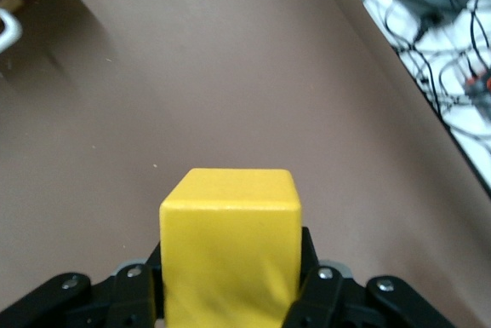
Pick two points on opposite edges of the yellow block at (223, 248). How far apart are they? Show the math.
Real span ≈ 5.0 cm
Opposite edges: (161, 248), (299, 248)
Span in the image = 299 - 161 = 138 px
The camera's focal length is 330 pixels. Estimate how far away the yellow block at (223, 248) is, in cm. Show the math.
Depth = focal length · real span / span in the image = 330 · 5.0 / 138 = 12.0 cm
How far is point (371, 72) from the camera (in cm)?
62.1
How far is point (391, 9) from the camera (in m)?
0.595
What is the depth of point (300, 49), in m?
0.607
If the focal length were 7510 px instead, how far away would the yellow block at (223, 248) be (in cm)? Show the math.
Depth = focal length · real span / span in the image = 7510 · 5.0 / 138 = 272.1 cm
